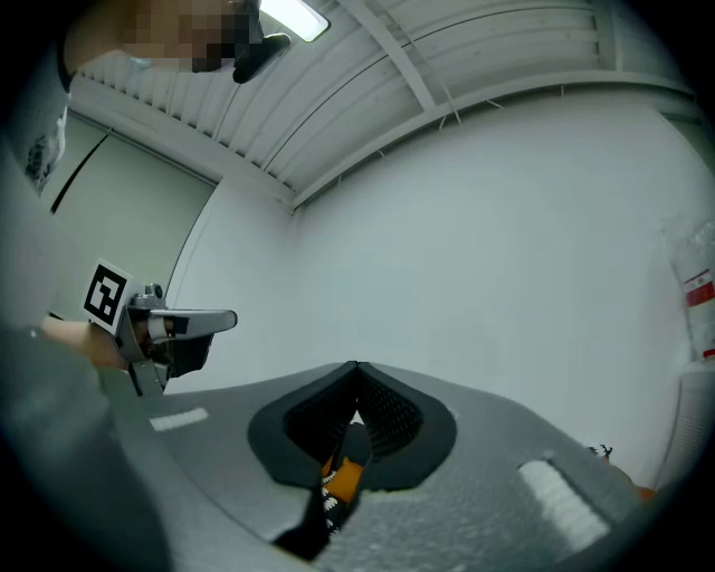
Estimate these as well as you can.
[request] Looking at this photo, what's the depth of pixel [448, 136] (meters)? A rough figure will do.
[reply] 0.9 m
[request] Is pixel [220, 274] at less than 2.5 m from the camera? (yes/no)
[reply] yes
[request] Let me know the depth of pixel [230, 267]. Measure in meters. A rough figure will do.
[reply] 1.4 m
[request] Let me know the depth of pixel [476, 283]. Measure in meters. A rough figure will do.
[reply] 0.6 m
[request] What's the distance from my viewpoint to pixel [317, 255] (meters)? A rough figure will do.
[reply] 1.4 m
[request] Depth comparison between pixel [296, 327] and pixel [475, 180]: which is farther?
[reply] pixel [296, 327]
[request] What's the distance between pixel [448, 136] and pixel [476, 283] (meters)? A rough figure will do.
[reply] 1.1 m
